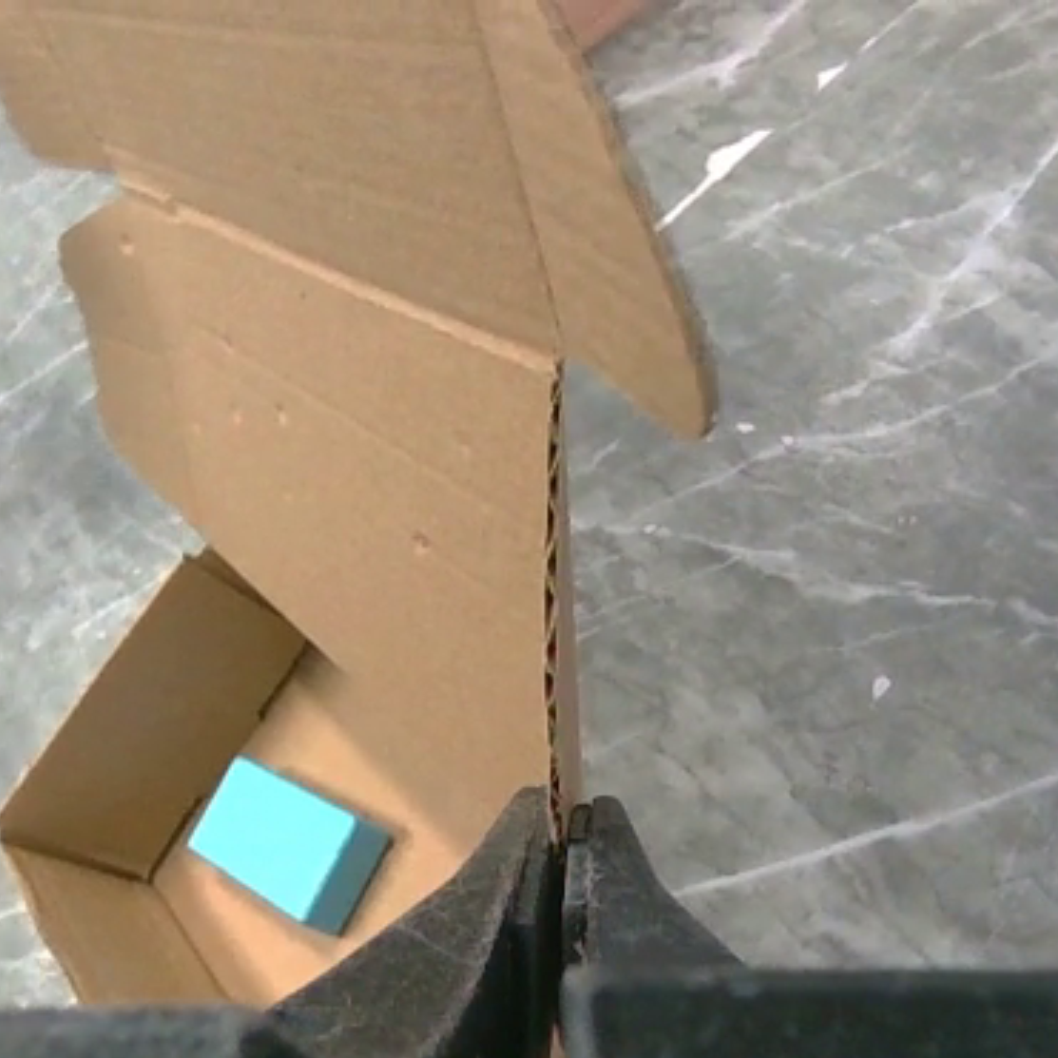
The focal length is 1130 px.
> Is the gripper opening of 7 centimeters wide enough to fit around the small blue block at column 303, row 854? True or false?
true
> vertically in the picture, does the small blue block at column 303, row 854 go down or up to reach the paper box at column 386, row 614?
up
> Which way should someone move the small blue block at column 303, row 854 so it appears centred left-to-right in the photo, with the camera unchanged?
right
